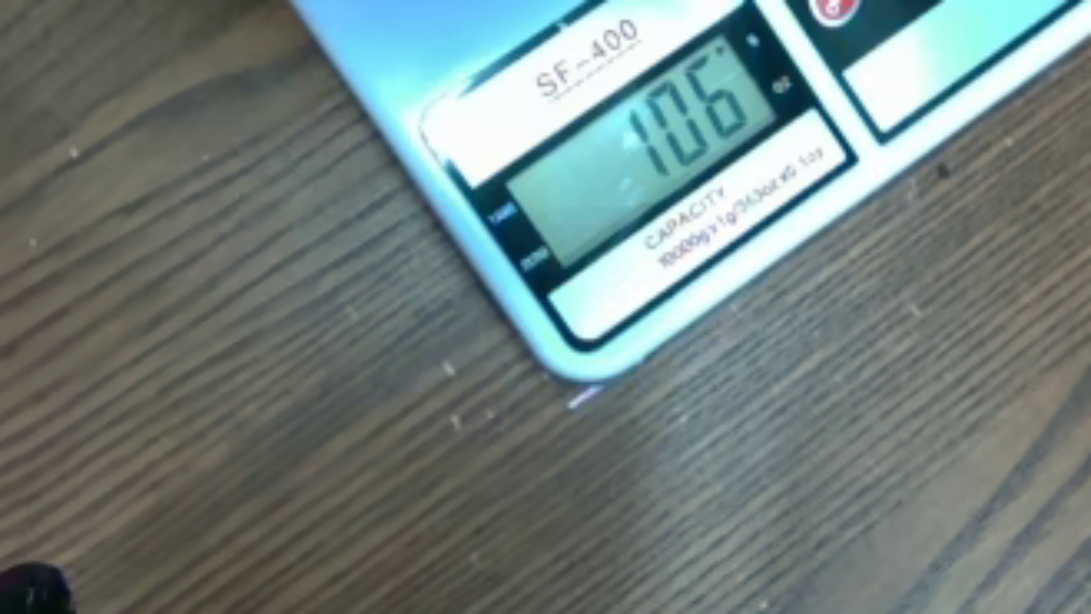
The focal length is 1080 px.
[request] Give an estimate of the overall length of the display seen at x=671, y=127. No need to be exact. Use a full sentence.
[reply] The actual length of the display seen at x=671, y=127 is close to 2 inches.
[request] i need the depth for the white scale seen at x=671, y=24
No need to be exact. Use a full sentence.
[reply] The camera sees the white scale seen at x=671, y=24 at a depth of 8 inches.
